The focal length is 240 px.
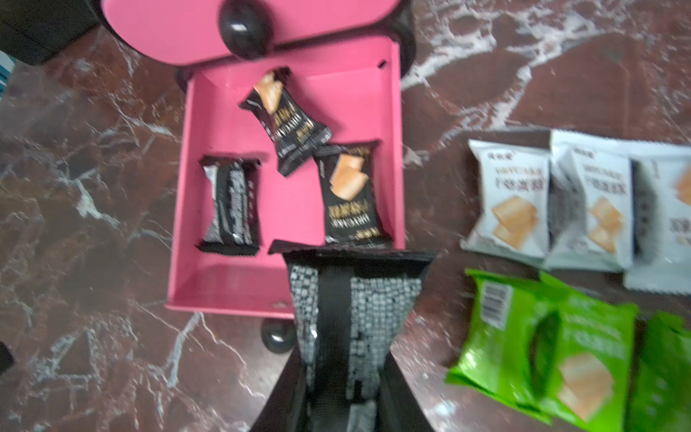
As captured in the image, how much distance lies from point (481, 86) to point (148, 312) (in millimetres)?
349

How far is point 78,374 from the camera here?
0.231 metres

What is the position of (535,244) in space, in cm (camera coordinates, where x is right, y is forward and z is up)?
(12.5, 15.4, -1.9)

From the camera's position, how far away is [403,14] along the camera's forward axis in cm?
15.5

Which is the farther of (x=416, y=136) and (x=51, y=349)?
(x=51, y=349)

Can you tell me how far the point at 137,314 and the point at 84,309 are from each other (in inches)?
2.66

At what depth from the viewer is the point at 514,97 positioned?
0.626 ft

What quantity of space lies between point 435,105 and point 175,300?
0.824 ft

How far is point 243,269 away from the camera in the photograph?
0.205 metres

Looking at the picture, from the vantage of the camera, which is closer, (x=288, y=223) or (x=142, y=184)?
(x=288, y=223)

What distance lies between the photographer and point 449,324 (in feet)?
0.566

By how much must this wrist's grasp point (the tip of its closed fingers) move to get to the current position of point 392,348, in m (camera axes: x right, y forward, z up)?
(0.039, 0.082, -0.042)

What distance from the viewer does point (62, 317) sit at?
247mm

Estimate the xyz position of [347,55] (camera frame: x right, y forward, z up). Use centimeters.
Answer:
(0.7, 18.5, 11.2)

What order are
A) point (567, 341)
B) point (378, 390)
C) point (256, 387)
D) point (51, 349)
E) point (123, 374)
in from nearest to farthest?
point (378, 390)
point (567, 341)
point (256, 387)
point (123, 374)
point (51, 349)

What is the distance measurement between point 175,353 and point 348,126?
237 millimetres

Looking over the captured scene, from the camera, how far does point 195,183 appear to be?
0.667 feet

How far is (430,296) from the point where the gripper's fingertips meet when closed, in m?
0.107

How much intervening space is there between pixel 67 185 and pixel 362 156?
347 mm

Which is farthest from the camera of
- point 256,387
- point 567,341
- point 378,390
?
point 256,387

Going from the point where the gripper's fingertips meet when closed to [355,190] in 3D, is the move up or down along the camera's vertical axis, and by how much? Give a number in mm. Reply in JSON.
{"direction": "up", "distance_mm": 65}

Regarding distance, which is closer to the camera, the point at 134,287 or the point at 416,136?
the point at 416,136

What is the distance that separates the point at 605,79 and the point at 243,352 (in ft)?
1.124

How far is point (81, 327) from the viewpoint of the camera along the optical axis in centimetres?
24.0

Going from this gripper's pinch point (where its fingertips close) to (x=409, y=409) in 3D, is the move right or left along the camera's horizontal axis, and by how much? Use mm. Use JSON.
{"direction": "right", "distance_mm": 17}

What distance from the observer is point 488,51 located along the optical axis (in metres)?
0.202

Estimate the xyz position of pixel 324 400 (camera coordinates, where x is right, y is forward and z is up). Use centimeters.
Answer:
(-0.4, 6.8, -5.0)
